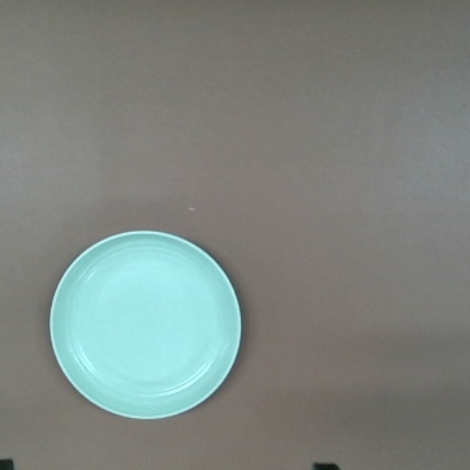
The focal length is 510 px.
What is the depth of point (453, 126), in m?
0.513
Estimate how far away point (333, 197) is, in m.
0.525
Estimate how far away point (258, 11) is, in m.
0.503
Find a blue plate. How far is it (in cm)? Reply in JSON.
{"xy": [143, 311], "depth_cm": 54.0}
